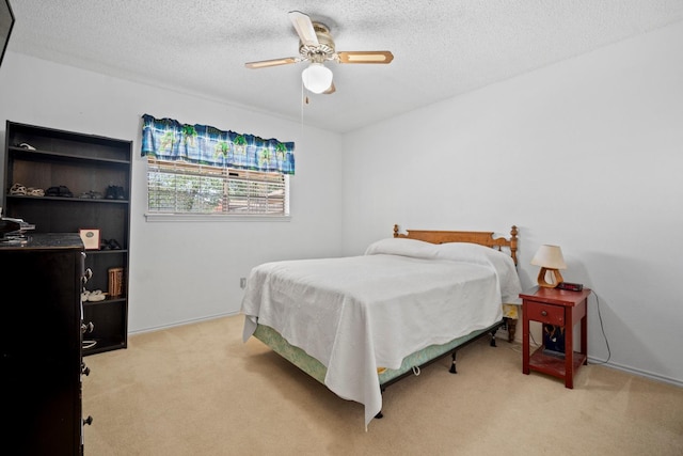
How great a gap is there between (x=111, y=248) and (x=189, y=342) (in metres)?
1.12

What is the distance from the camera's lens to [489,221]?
3191 mm

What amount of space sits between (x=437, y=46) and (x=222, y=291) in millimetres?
3342

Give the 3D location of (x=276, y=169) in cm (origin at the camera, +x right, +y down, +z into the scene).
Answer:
(-86, -78, 409)

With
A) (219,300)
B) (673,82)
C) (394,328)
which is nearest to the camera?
(394,328)

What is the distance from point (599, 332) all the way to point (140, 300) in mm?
4185

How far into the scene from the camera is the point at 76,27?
228cm

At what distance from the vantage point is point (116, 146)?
2.98 metres

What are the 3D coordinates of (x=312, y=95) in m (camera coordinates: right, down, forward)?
(-0.33, -1.49, 3.46)

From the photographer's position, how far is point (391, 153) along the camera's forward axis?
4.20 meters

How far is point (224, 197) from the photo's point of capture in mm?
3770

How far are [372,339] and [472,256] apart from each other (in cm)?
158

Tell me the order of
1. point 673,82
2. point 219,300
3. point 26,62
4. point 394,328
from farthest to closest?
1. point 219,300
2. point 26,62
3. point 673,82
4. point 394,328

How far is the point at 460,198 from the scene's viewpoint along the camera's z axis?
3.45m

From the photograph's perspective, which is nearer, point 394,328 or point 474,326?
point 394,328

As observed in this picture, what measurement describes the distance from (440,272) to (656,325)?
1.60 meters

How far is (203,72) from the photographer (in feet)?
9.65

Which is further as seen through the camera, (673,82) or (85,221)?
(85,221)

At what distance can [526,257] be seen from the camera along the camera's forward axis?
2914 mm

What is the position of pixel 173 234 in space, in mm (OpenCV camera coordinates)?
(-1820, 69, 3336)

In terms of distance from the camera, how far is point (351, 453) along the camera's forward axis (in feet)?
4.95

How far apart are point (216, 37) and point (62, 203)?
2.00 meters

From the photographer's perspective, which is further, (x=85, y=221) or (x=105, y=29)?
(x=85, y=221)
